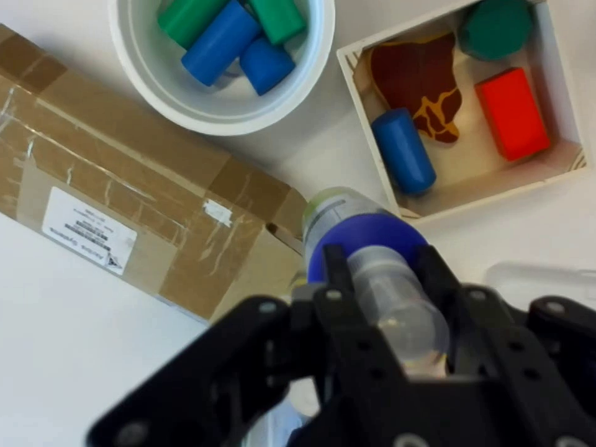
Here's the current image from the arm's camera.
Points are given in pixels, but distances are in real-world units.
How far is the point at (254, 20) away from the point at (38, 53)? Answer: 16.7 centimetres
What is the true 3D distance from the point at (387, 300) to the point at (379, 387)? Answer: 5.5 centimetres
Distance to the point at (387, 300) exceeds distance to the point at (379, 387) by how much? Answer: 5.3 centimetres
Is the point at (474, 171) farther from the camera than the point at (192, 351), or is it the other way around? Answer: the point at (474, 171)
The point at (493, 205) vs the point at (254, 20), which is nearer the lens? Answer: the point at (254, 20)
